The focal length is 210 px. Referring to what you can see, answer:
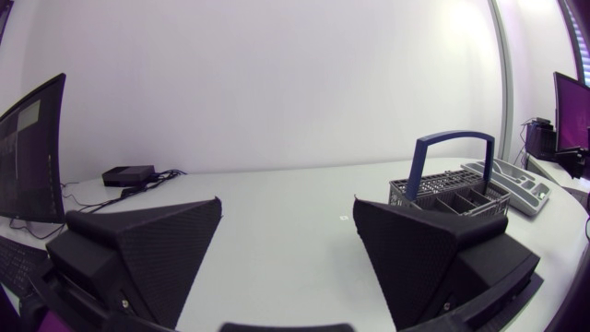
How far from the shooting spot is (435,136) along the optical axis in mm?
236

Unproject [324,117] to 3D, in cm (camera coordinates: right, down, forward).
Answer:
(14.7, -12.6, 78.0)

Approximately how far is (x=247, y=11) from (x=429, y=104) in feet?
2.879

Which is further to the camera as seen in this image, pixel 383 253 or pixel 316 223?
pixel 316 223

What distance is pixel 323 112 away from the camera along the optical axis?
2.543 feet

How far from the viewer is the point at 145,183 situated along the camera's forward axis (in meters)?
0.663

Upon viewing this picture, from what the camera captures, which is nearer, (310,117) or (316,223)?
(316,223)

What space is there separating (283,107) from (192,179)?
0.445 metres

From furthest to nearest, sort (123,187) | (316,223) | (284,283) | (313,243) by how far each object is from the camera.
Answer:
(123,187) > (316,223) > (313,243) > (284,283)

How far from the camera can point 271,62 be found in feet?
2.362

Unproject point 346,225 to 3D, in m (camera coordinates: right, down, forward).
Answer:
(0.128, 0.161, 0.417)

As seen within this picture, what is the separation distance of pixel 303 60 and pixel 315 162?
0.397m

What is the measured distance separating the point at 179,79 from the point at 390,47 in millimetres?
871

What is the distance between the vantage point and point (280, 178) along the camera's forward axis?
28.30 inches

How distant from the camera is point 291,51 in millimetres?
714

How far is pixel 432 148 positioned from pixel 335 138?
0.524 m

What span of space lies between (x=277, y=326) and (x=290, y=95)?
0.702m

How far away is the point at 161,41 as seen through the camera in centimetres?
66.7

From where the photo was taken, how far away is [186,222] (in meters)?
0.070

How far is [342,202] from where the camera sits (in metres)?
0.522

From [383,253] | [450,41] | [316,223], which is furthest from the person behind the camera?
[450,41]

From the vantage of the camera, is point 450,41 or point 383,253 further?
point 450,41

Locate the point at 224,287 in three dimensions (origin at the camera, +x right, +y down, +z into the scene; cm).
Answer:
(-9.5, 20.9, 26.1)
